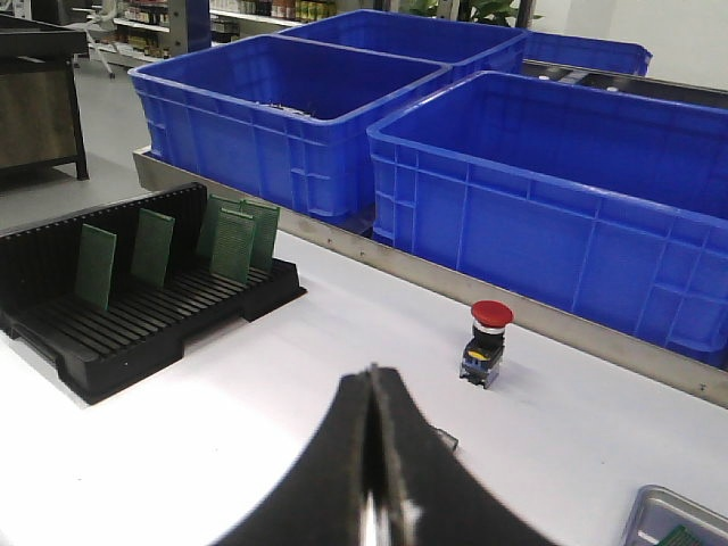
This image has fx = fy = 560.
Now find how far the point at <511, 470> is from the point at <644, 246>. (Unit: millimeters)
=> 245 millimetres
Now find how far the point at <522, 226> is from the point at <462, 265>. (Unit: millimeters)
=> 99 millimetres
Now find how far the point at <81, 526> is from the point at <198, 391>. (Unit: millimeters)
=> 145 millimetres
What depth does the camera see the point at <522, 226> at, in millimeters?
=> 597 millimetres
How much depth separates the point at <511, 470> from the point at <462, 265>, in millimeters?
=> 224 millimetres
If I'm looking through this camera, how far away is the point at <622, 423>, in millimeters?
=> 506 millimetres
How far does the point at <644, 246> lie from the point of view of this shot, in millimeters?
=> 529 millimetres
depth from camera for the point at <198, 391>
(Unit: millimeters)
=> 501 millimetres
